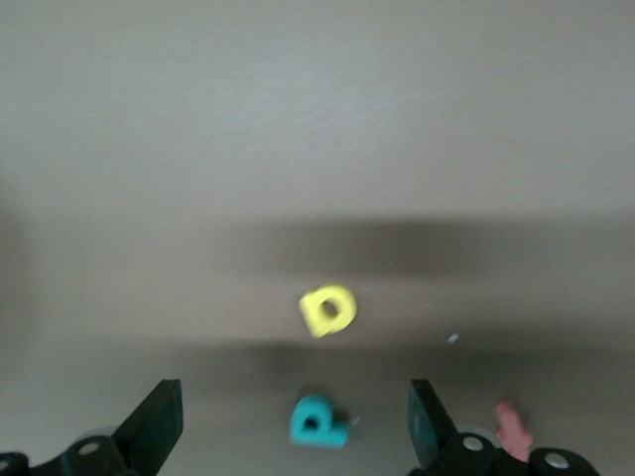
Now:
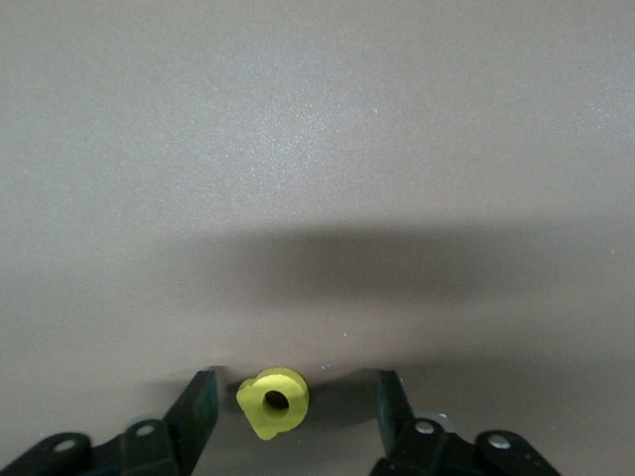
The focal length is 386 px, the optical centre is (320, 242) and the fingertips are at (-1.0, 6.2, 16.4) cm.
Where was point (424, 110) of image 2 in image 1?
[477, 99]
